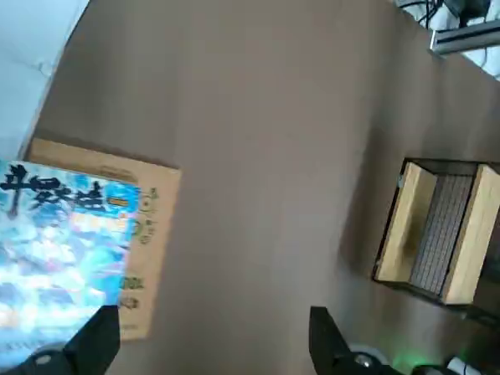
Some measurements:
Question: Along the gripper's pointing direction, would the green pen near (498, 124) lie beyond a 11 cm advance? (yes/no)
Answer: I don't see the green pen anywhere in the frame.

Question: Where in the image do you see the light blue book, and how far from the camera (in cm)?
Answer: (50, 251), 33.9 cm

